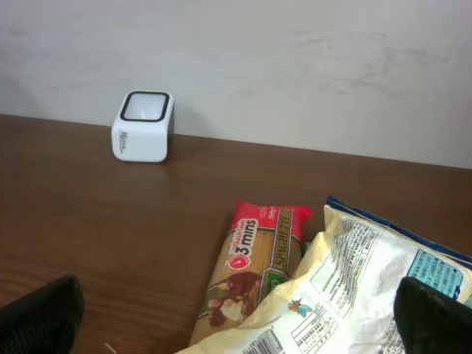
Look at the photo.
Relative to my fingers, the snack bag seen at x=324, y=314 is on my right.
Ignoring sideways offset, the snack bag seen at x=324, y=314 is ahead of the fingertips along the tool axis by 88 mm.
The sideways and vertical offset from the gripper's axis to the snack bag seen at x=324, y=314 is 59 mm right and 106 mm down.
